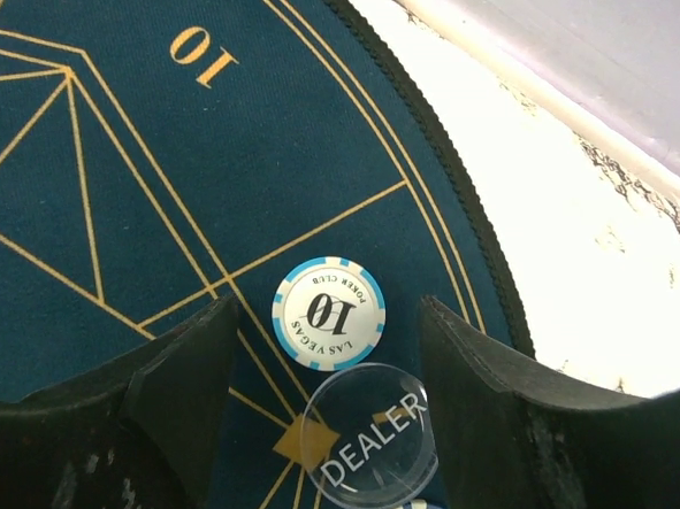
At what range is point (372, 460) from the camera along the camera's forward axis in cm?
16.1

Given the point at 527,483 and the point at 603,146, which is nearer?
the point at 527,483

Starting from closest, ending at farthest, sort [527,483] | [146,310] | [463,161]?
[527,483], [146,310], [463,161]

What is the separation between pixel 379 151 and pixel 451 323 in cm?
8.5

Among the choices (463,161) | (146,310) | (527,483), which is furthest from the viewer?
(463,161)

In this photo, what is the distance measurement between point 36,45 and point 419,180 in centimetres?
15.1

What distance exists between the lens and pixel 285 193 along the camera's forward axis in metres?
0.169

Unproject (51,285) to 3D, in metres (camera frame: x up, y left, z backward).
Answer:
(-0.011, 0.100, -0.156)

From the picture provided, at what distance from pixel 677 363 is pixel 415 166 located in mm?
135

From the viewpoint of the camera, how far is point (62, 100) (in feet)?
0.535

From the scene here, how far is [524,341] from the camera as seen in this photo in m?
0.174

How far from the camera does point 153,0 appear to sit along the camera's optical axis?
6.67 inches

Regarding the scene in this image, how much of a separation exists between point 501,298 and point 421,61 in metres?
0.101

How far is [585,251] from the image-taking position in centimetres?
18.3

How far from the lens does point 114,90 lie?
16.5cm

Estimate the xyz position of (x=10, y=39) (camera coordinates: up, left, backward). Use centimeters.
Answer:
(7.9, 12.0, -16.3)

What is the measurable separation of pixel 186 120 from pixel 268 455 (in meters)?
0.125

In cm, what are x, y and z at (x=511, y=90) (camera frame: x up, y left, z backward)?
(6.9, -7.2, -18.7)

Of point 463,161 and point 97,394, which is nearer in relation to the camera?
point 97,394

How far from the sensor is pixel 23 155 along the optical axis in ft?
0.523

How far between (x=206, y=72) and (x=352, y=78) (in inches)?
2.20

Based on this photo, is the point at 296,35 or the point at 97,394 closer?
the point at 97,394

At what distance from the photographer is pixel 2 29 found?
163mm
